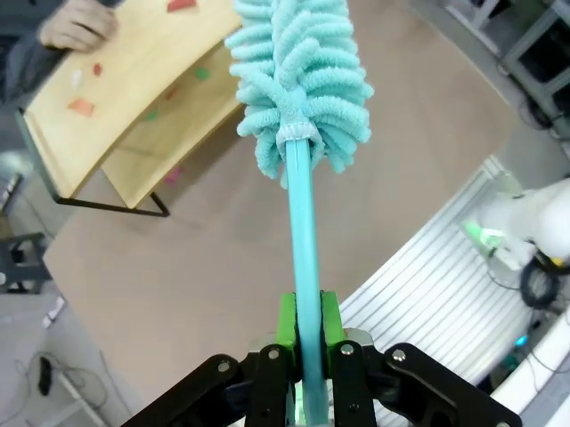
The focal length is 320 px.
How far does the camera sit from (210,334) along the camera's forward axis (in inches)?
26.84

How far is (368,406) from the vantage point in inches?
3.03

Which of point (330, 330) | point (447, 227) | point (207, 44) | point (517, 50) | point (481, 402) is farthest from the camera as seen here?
point (517, 50)

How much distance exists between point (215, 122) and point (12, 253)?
1.98 m

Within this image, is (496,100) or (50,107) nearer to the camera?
(50,107)

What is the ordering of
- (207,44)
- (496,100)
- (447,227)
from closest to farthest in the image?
(207,44) < (496,100) < (447,227)

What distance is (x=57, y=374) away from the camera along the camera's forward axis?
1657 millimetres

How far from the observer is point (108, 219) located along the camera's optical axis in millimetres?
715

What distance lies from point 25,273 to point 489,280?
7.317ft

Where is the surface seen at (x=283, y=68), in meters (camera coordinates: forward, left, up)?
(0.111, 0.002, 0.056)

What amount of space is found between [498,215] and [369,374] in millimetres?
780

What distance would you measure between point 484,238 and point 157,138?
2.687 feet

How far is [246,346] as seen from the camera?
674 mm

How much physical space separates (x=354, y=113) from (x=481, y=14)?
220.9 centimetres

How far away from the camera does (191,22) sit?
1.167 feet

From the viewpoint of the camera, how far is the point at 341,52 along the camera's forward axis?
0.12 meters

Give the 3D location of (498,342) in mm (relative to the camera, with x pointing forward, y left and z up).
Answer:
(755, -612, -361)

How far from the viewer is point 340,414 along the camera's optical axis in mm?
76

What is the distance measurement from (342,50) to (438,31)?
78.2cm

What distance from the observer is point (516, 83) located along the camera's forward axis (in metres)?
1.55

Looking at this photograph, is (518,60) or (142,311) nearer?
(142,311)

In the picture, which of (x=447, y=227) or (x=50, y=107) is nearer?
(x=50, y=107)

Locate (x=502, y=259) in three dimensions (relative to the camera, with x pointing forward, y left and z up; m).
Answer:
(0.744, -0.585, -0.109)
